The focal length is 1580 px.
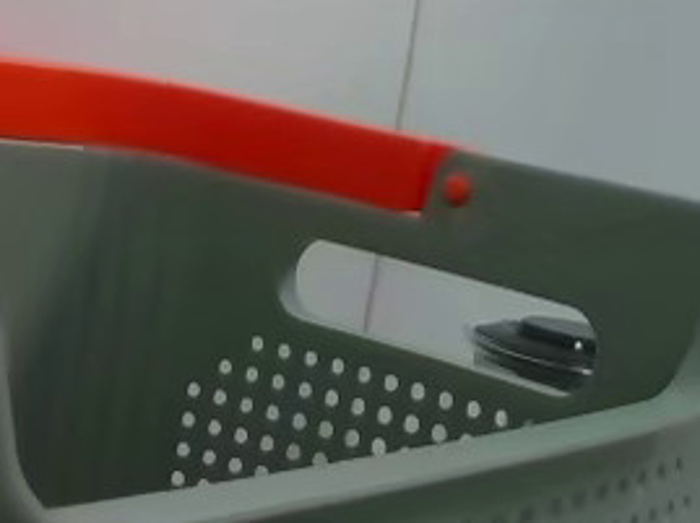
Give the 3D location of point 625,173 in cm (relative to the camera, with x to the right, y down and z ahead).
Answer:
(14.0, -4.5, 80.3)

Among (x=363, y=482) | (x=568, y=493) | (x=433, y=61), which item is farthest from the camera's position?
(x=433, y=61)

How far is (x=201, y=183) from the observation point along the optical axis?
511mm

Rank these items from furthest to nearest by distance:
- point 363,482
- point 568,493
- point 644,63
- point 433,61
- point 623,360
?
point 644,63 > point 433,61 > point 623,360 > point 568,493 > point 363,482

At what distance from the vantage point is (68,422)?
0.517 metres

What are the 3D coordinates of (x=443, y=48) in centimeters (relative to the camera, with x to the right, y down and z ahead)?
(3.9, -8.9, 66.9)

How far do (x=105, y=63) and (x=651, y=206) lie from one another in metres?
0.201

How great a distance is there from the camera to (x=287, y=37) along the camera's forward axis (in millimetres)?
596

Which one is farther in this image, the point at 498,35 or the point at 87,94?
the point at 498,35

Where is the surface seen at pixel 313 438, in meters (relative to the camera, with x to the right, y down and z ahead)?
(-0.011, 0.055, 0.493)

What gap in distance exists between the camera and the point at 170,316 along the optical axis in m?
0.515

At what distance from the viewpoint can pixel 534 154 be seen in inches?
29.06

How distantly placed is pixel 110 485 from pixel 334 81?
0.190 meters

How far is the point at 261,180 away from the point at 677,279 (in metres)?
0.147

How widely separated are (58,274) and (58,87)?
0.190 feet

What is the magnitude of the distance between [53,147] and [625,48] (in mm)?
364

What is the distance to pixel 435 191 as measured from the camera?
1.549ft

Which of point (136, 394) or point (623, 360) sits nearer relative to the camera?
point (623, 360)

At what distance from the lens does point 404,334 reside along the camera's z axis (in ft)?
2.286

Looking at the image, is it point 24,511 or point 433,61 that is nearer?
point 24,511

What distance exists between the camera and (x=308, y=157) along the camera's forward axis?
0.496 m

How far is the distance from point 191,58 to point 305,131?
0.082 m

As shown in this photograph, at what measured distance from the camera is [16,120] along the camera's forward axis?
1.609 ft
